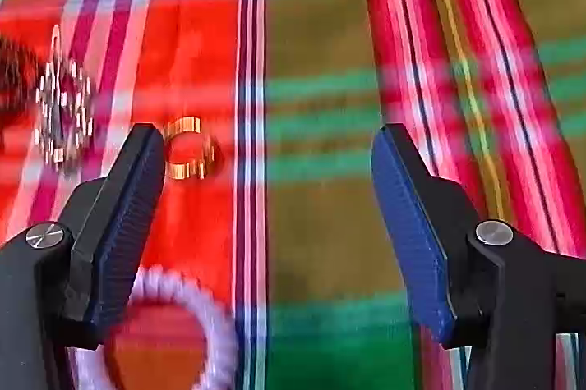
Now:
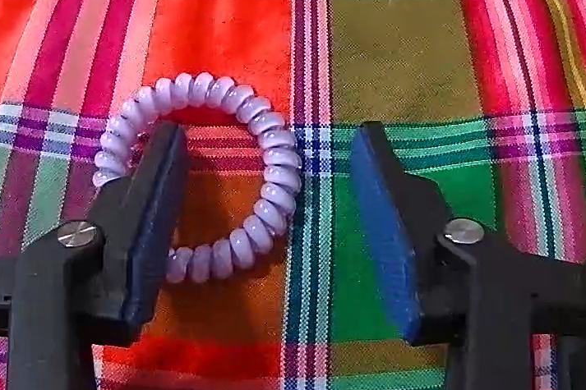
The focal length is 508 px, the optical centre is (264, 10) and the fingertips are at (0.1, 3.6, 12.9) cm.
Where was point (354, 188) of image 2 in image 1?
[285, 358]
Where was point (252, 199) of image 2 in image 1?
[197, 374]
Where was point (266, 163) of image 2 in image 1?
[208, 346]
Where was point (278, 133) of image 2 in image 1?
[219, 321]
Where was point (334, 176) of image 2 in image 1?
[268, 350]
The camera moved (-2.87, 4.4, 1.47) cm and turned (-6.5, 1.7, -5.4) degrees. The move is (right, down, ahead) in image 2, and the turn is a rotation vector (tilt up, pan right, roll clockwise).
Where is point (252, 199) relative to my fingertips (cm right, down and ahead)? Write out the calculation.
Match in image 1: (197, 374)
Lens distortion: too large to triangulate
Estimated depth ~ 11.8 cm
Right of the camera ~ -0.3 cm
Down from the camera ~ 4.6 cm
Offset = (right, down, depth) - fingertips = (-0.3, 4.6, 11.8) - (0.1, 3.6, 12.9) = (-0.4, 1.0, -1.1) cm
Between the fingers? yes
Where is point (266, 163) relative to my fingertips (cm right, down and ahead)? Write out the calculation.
Match in image 1: (208, 346)
Lens distortion: too large to triangulate
Estimated depth ~ 11.9 cm
Right of the camera = (x - centre x) * depth / focal length = (266 - 264) * 11.9 / 508 = 0.0 cm
Down from the camera = (y - centre y) * depth / focal length = (163 - 10) * 11.9 / 508 = 3.6 cm
Offset = (right, down, depth) - fingertips = (0.0, 3.6, 11.9) - (0.1, 3.6, 12.9) = (-0.1, 0.0, -1.0) cm
Between the fingers? yes
